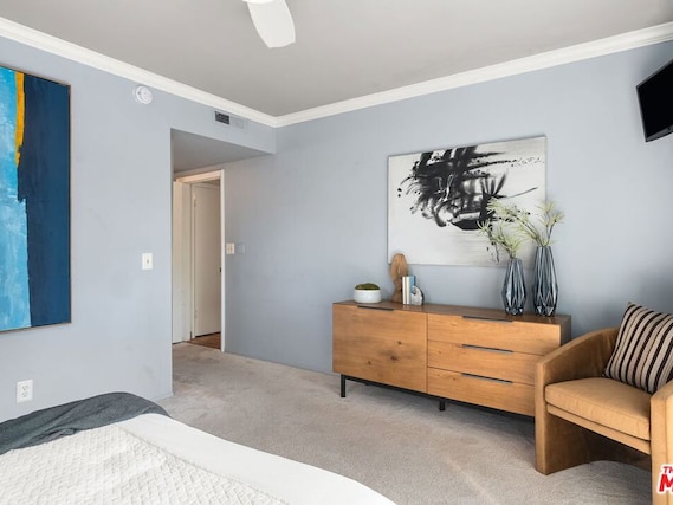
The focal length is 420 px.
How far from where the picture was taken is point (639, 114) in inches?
103

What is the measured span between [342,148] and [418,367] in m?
2.07

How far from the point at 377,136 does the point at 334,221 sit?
2.85 ft

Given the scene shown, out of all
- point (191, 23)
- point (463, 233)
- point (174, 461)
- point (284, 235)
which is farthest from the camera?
point (284, 235)

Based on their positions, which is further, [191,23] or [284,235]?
[284,235]

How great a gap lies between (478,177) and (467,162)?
0.15m

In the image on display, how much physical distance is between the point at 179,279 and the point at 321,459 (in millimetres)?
3743

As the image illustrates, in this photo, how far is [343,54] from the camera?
291 centimetres

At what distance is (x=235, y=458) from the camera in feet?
3.90

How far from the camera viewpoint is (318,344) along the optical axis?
4.09 metres

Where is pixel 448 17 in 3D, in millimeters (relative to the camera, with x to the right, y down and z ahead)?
(645, -1351, 2437)

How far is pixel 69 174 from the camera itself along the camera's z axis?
2.76 m

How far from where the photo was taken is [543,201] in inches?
115

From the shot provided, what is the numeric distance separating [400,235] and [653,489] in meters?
2.29

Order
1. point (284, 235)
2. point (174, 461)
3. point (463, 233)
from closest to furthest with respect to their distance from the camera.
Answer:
point (174, 461) → point (463, 233) → point (284, 235)

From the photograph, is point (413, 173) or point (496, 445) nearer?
point (496, 445)

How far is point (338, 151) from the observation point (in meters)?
3.95

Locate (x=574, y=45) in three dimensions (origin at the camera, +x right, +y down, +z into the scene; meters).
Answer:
(1.55, -1.35, 2.77)

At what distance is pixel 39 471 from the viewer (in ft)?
3.67

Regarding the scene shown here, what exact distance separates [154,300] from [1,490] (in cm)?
235

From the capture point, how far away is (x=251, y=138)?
4.16m

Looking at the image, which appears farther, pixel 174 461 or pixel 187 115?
pixel 187 115

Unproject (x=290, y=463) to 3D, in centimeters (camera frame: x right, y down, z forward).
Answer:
(-13, 58, 117)
